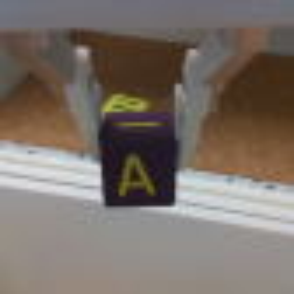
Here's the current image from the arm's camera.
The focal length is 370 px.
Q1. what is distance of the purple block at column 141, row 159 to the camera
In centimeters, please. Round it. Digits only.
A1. 20

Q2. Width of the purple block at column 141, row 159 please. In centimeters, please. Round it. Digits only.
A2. 4

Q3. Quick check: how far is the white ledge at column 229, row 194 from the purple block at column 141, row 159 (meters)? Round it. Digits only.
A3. 0.13

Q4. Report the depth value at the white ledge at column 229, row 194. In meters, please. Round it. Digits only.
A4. 0.31

